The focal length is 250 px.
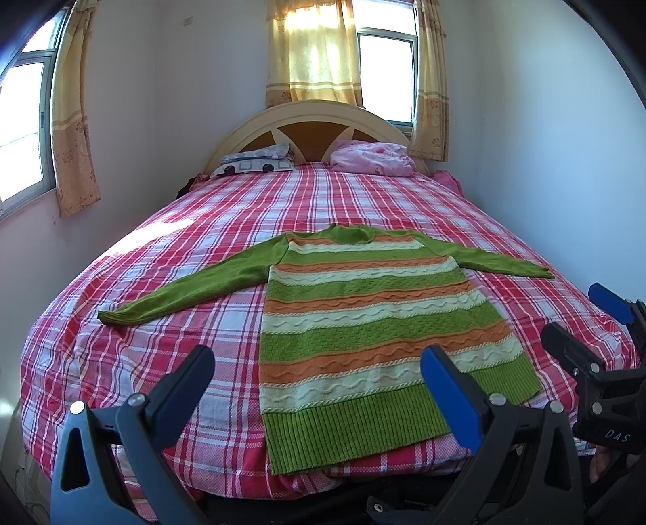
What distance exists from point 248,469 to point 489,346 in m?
0.377

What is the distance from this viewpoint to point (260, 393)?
27.7 centimetres

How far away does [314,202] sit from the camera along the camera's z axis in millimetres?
942

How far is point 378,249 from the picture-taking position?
0.585m

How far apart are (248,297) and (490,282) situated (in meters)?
0.521

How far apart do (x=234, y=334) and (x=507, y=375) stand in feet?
1.396

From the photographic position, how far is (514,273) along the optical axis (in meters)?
0.485

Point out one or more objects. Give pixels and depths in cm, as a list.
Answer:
- headboard (315, 125): 171.4 cm
- patterned pillow (254, 162): 159.0 cm
- small knit sweater (363, 315): 38.1 cm
- bed (202, 250): 60.8 cm

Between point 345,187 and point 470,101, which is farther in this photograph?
point 470,101

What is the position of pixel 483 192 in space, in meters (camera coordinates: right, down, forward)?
(1.621, -0.813, 1.898)

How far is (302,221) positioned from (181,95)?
6.537ft

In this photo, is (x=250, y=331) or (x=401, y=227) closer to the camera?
(x=250, y=331)

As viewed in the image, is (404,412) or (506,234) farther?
(506,234)

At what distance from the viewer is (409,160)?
1445 mm

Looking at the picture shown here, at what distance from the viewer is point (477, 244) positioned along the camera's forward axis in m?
0.635

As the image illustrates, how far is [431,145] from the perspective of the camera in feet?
5.528

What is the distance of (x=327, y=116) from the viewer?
166.6 centimetres

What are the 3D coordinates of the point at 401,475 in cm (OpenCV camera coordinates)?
(9.8, 22.9, 20.3)
